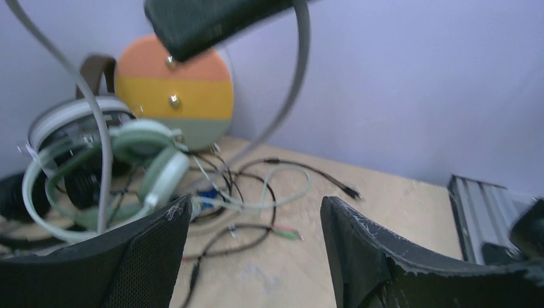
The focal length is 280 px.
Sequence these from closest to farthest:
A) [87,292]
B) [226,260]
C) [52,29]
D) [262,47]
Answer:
[87,292]
[226,260]
[52,29]
[262,47]

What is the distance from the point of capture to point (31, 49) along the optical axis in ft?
1.498

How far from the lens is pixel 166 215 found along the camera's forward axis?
0.371 feet

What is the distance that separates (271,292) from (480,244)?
0.340m

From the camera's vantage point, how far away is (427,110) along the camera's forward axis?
1.809 ft

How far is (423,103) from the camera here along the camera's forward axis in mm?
549

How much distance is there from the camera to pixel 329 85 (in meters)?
0.609

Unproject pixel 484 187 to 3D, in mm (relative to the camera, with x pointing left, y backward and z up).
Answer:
(-428, -561, -62)

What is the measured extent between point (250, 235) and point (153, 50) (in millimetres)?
377

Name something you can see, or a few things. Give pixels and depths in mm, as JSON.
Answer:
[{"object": "mint-green headset", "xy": [138, 138], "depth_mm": 409}]

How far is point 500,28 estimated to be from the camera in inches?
17.71

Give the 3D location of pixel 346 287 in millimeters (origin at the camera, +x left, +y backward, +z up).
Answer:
(-29, -112, -53)

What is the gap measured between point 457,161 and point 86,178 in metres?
0.696

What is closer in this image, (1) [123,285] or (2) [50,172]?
(1) [123,285]

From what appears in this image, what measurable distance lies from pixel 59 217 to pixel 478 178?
30.87 inches

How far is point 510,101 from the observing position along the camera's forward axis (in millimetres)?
489

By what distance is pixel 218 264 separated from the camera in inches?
15.06

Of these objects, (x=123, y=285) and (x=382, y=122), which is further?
(x=382, y=122)
